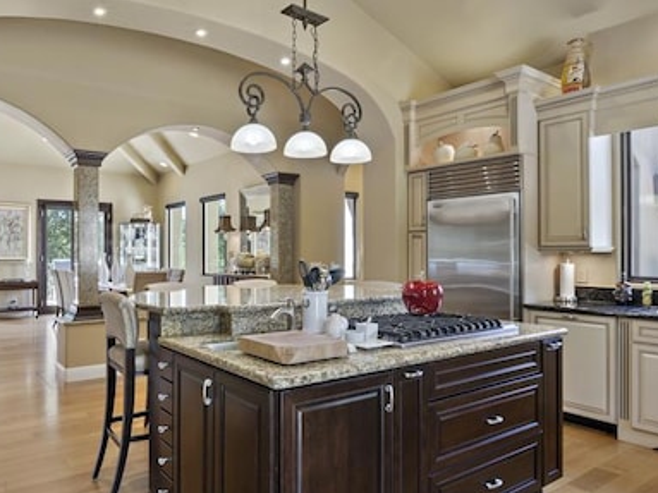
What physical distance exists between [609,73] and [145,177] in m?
9.23

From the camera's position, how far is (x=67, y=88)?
478 cm

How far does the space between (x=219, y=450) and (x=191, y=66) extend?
4.52m

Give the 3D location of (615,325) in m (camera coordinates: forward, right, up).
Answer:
(3.94, 1.96, -0.56)

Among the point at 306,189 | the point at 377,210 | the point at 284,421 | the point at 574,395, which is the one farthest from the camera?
the point at 306,189

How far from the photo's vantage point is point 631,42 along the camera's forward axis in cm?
450

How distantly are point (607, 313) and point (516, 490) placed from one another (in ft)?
5.84

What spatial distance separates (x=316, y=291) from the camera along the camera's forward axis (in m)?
2.37

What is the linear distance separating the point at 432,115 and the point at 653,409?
2.91 metres

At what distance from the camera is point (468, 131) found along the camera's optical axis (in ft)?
16.6

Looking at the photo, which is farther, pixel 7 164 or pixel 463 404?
pixel 7 164

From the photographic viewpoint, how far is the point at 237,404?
1.86 m

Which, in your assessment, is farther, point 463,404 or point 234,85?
point 234,85

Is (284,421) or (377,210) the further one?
(377,210)

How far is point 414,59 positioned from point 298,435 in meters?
4.38

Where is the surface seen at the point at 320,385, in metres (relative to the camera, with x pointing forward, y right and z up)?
(1.80, -0.04, -0.48)

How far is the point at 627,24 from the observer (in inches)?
177

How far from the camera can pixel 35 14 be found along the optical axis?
3.22 m

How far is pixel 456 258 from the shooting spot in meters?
4.71

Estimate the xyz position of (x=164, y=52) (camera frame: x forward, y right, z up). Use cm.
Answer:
(511, -169, 197)

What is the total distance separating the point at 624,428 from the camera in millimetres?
3912

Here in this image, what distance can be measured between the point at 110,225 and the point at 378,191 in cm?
753

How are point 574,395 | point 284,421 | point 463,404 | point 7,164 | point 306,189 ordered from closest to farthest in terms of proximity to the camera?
point 284,421
point 463,404
point 574,395
point 306,189
point 7,164
